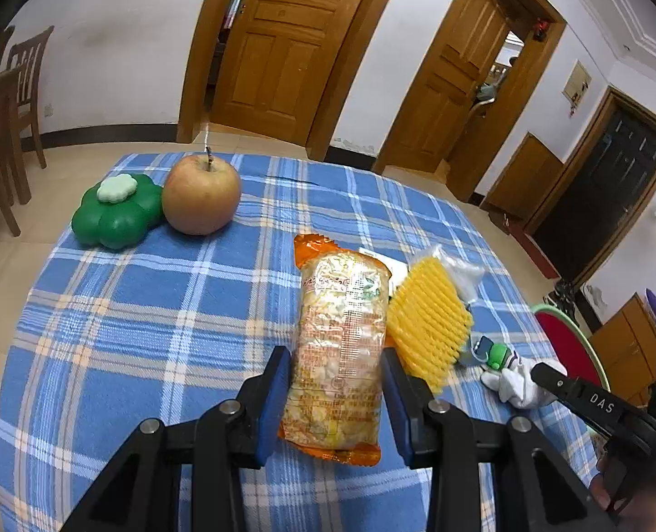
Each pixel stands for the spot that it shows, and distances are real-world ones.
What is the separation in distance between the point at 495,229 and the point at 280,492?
2.502m

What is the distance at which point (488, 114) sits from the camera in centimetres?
182.6

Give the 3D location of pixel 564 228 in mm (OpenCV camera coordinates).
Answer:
(2373, -428, 2057)

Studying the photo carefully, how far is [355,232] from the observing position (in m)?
0.292

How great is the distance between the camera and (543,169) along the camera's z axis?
195.2cm

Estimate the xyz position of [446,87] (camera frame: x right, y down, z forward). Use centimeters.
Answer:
(90.7, -143.4, 173.7)

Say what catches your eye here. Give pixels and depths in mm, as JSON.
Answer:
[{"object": "green clover-shaped box", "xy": [117, 211], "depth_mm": 175}, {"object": "apple", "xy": [200, 195], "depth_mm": 187}, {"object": "blue plaid tablecloth", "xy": [136, 326], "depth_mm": 146}, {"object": "orange-edged snack packet", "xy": [341, 340], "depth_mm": 110}]

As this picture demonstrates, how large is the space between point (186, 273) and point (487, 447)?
0.205 metres

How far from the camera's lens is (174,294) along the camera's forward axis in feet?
0.570

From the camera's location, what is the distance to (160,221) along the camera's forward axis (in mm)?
217

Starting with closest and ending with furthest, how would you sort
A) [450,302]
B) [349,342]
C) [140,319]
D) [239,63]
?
[349,342]
[140,319]
[450,302]
[239,63]

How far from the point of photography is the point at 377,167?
6.206 feet

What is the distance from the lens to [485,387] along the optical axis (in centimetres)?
19.6

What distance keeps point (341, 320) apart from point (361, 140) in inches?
72.57

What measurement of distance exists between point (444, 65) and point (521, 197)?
146.9 centimetres

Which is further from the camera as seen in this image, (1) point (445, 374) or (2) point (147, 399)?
(1) point (445, 374)

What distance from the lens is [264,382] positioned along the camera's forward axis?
0.294 feet

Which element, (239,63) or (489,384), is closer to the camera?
(489,384)
